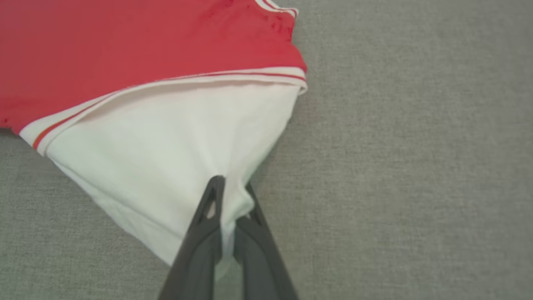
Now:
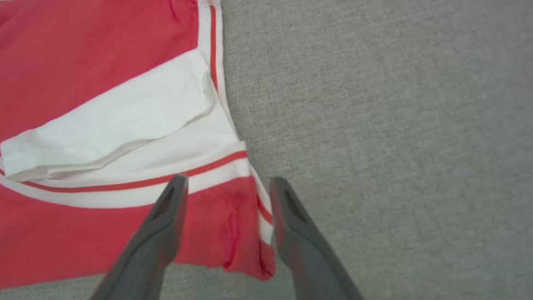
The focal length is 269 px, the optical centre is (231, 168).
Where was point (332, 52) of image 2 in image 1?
[382, 283]
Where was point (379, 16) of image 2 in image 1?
[437, 253]
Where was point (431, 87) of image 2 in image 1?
out of view
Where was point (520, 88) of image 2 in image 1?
out of view
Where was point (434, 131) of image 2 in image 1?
out of view
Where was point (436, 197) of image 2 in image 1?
out of view
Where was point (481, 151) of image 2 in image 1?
out of view
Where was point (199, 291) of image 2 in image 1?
out of view
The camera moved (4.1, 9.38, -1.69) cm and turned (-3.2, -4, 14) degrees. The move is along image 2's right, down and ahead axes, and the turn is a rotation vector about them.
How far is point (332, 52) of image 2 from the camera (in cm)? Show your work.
Match in image 1: (382, 283)
Lens distortion: small
With the camera's turn undone = (382, 283) rotated by (3.2, 4, -14) degrees = (427, 228)
Parallax in y = 228 − 52 = 176 px
Pixels from centre = 228 − 168 = 60 px
Depth = (focal length × move down − pixels from centre × move ahead) ÷ parallax = (269 × 9.38 − 60 × (-1.69)) ÷ 176 = (2523.22 − (-101.4)) ÷ 176 = 2624.62 ÷ 176 = 14.9 cm
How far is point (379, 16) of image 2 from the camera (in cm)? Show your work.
Match in image 1: (437, 253)
Lens distortion: too large to triangulate
Estimated depth ≈ 14.7 cm
